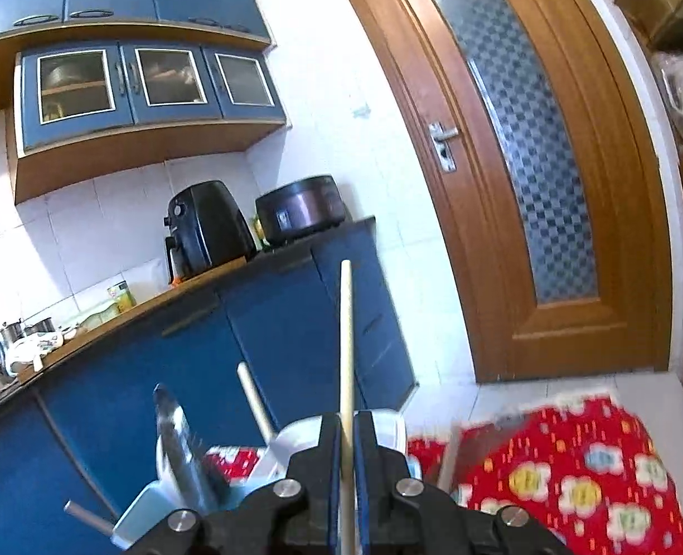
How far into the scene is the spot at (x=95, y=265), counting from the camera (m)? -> 0.943
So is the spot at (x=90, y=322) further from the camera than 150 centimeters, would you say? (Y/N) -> N
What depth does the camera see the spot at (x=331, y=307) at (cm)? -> 110.6
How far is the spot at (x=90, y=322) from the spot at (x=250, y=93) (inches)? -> 41.8
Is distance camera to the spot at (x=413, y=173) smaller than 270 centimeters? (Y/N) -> Y
